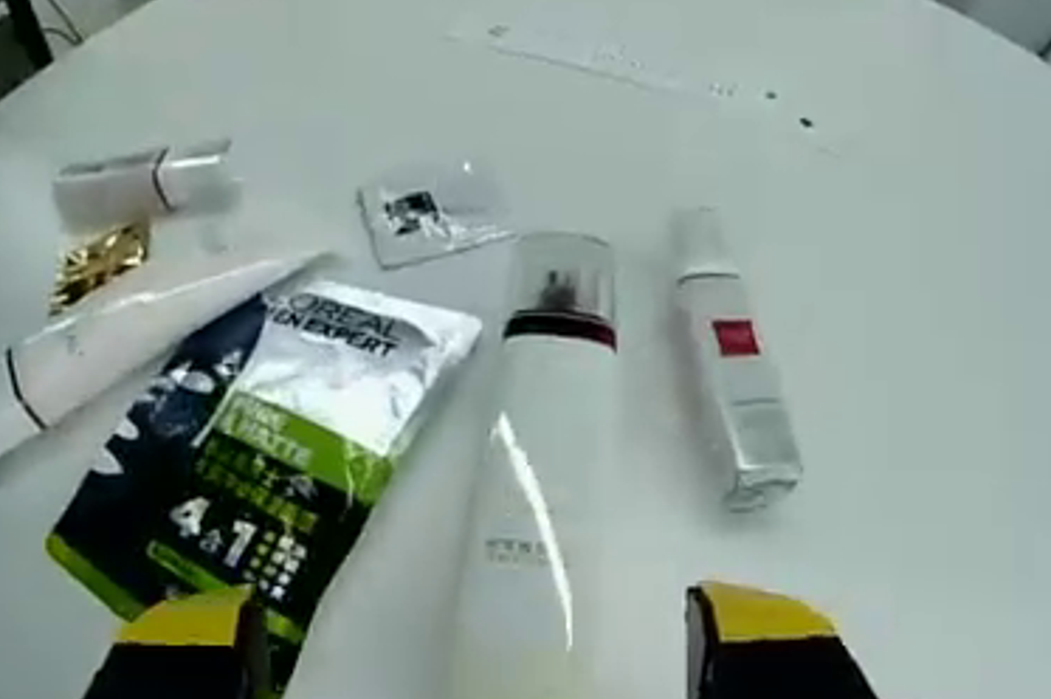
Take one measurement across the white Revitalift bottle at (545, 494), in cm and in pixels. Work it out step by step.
Actual span ≈ 3.5 cm
Opposite edges: (476, 488), (605, 500)
Span in pixels = √((605 − 476)² + (500 − 488)²) = 130 px
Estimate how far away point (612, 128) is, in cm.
32.1
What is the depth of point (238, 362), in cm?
22.5
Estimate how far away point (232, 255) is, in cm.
25.0
